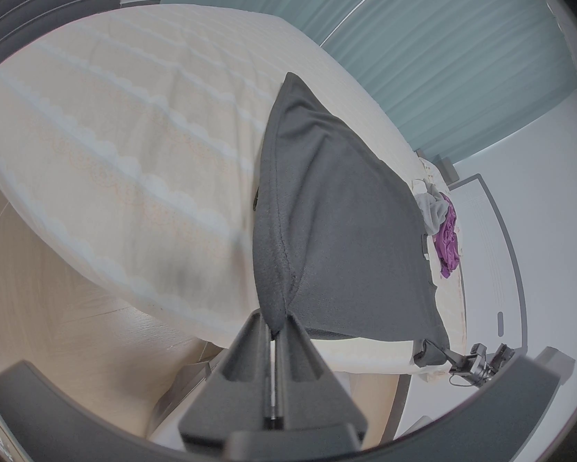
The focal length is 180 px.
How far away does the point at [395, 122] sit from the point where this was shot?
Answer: 135.4 cm
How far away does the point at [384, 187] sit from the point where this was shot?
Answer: 36.5 cm
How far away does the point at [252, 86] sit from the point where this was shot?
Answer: 23.1 cm
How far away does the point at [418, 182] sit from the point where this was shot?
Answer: 63.8 cm
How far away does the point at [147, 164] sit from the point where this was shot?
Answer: 11.7 cm
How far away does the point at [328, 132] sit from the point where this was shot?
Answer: 28.9 cm
